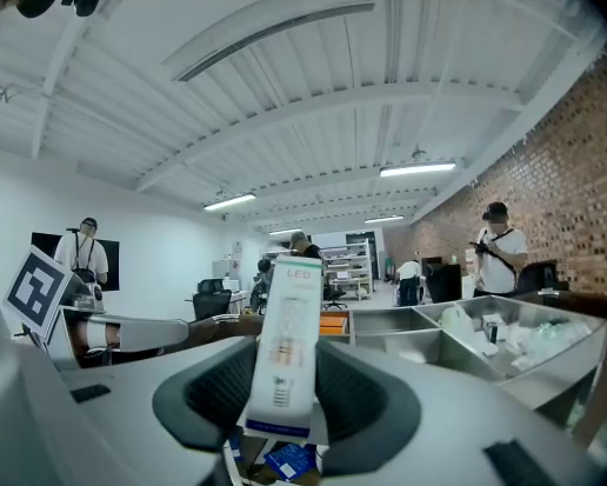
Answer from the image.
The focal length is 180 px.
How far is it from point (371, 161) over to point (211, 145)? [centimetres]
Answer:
245.3 cm.
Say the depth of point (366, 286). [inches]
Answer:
210.3 in.
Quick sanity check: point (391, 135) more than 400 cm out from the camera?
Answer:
No.
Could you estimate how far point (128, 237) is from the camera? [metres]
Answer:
2.217 m.
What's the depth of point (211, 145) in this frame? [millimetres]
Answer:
1805 mm.
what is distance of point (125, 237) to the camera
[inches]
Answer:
84.8 in.
